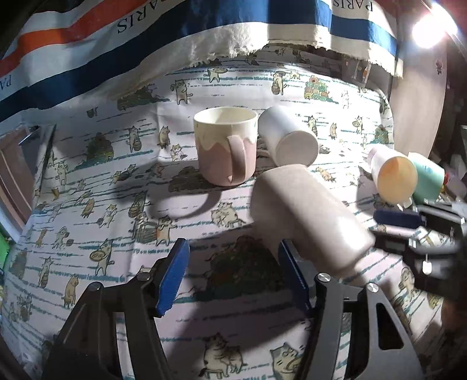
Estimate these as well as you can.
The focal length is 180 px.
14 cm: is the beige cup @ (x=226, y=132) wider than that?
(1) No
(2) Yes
1
